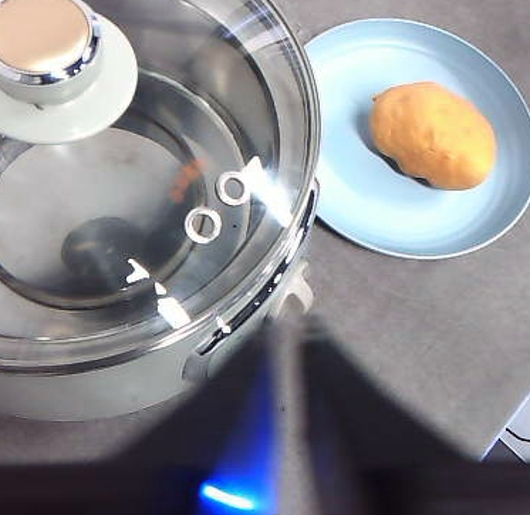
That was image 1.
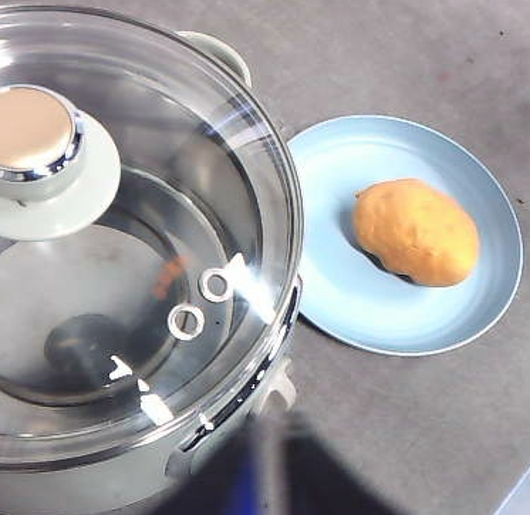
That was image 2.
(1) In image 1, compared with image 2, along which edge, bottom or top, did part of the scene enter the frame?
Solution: Bottom
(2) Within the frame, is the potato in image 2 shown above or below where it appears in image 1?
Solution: Below
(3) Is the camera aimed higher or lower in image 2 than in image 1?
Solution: Higher
